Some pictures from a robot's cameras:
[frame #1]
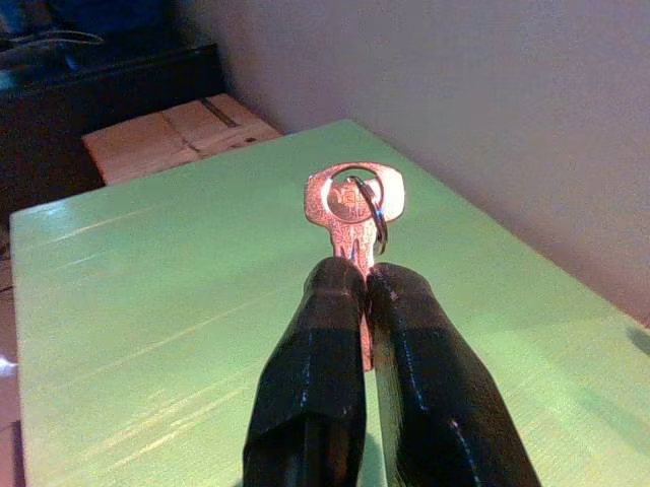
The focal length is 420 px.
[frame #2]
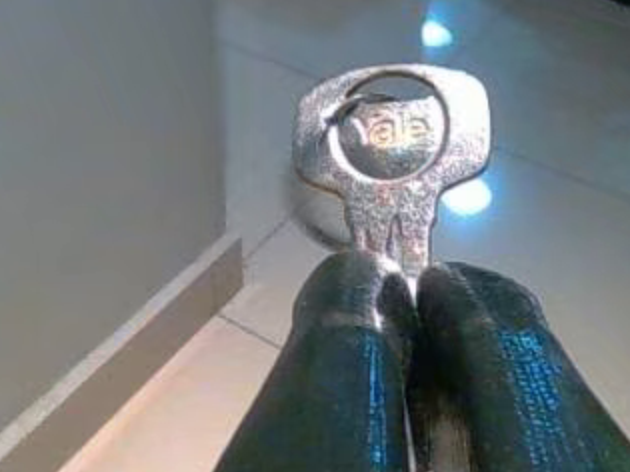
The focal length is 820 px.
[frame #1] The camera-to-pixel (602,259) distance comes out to 0.374 m.
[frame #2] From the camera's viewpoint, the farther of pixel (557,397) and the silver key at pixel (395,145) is the silver key at pixel (395,145).
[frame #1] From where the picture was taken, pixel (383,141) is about 0.537 m away.
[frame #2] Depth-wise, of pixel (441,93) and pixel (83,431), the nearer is pixel (441,93).
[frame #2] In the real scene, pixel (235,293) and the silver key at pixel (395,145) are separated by 0.899 m, point to point.
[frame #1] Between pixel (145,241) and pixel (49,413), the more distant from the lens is pixel (145,241).
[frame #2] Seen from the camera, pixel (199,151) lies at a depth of 0.868 m.
